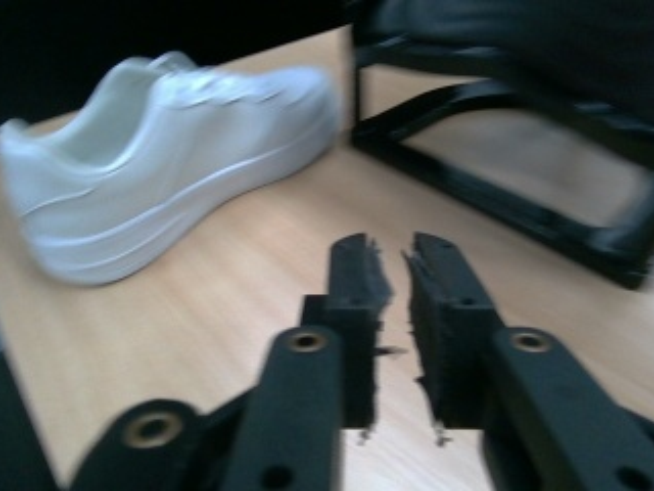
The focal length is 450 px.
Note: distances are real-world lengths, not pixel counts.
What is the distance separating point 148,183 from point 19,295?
112 mm

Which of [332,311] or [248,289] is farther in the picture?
[248,289]

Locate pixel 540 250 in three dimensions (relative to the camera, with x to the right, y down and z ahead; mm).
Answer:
(147, 4, 297)

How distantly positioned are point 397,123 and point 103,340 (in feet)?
0.981

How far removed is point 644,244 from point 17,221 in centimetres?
44.4

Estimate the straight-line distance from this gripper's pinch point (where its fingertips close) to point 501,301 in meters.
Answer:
0.182

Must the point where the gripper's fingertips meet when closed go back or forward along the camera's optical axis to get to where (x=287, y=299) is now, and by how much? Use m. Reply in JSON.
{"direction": "forward", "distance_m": 0.169}

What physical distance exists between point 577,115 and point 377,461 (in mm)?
204

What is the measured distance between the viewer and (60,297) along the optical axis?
0.297 meters

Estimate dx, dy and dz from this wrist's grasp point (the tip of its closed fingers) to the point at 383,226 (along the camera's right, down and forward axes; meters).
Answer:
(0.026, -0.021, 0.215)

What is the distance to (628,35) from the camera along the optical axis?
9.72 inches

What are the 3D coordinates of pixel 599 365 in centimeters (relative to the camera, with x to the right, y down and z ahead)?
(14.7, 6.4, 23.0)

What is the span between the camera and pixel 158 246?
0.319 meters

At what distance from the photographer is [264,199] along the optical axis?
14.22 inches

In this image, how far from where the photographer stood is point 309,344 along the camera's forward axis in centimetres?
7.3

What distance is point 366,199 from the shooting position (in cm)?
35.2

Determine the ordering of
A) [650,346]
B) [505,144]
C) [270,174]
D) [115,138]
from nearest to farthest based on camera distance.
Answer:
[650,346] < [115,138] < [270,174] < [505,144]

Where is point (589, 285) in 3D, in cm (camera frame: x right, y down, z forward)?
(16.6, 2.5, 27.0)

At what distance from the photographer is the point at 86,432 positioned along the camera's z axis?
227 millimetres

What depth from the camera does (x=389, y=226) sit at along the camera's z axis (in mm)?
327

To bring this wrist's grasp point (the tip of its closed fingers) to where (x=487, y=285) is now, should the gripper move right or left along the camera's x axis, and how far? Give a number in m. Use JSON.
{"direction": "right", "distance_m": 0.087}

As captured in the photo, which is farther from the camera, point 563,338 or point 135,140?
point 135,140

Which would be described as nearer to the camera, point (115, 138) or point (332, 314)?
point (332, 314)

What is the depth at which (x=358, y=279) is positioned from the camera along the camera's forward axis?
0.088 meters

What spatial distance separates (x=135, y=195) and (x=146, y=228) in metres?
0.025

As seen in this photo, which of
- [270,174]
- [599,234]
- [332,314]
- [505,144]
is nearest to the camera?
[332,314]

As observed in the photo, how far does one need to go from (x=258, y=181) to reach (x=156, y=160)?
0.091 metres
